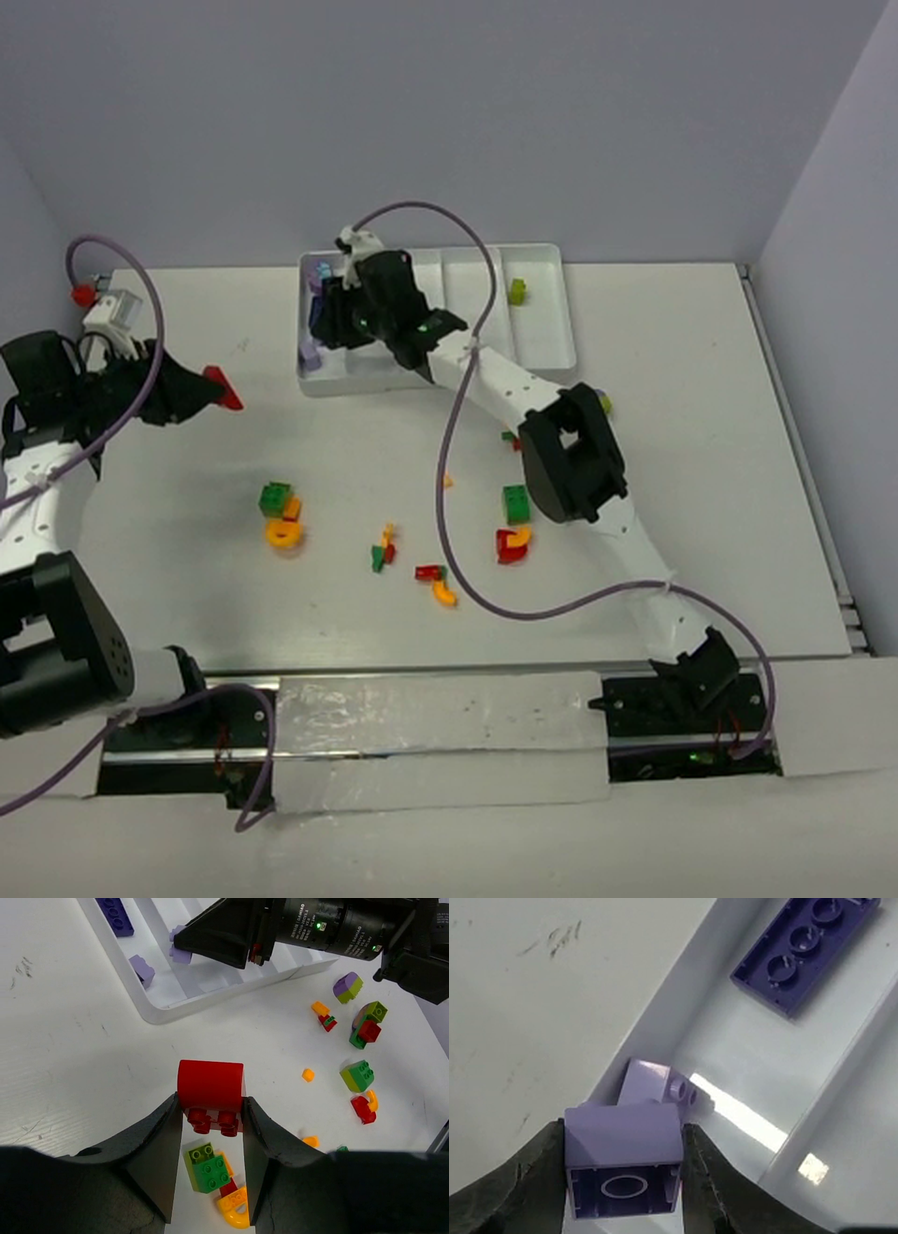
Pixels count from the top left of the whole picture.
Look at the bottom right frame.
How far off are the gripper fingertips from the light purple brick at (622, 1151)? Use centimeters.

I'd put it at 0.9 centimeters.

